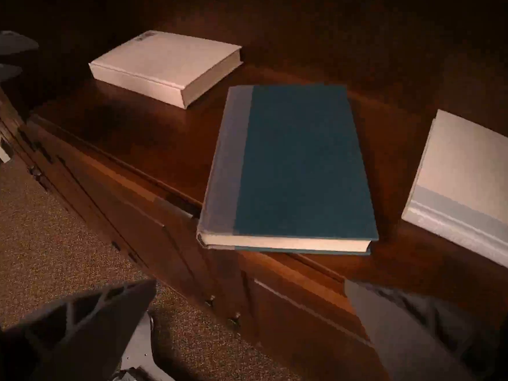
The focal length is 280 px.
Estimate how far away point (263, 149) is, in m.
0.308
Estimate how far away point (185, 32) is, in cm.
50.5
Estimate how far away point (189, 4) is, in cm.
45.2
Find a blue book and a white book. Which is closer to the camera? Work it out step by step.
Blue book: at (287, 189), depth ≈ 27.3 cm
White book: at (171, 68), depth ≈ 42.8 cm
Depths: 27.3 < 42.8
Closer to the camera: blue book
